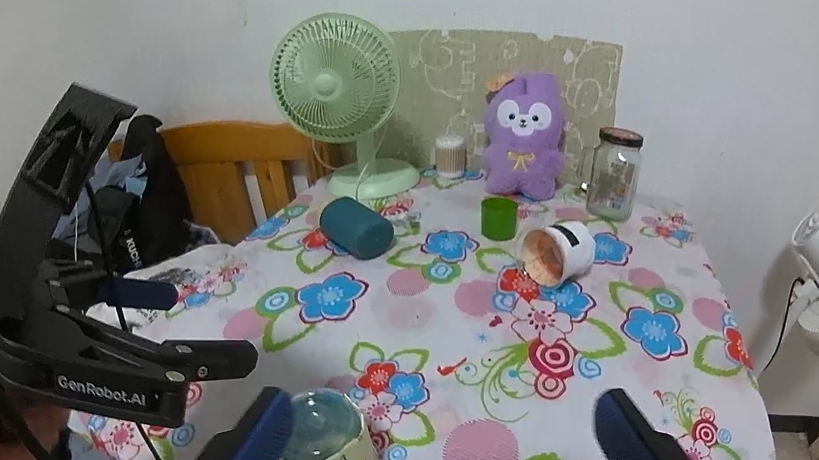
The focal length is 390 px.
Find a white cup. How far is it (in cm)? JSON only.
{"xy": [558, 254], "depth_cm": 41.6}
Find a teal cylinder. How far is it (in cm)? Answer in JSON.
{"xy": [357, 228], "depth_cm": 48.7}
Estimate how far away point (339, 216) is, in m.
0.510
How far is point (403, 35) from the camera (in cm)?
64.0
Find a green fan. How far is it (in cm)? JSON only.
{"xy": [338, 88], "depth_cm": 51.9}
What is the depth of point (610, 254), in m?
0.510
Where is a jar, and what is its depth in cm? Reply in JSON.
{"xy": [615, 174], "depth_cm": 54.9}
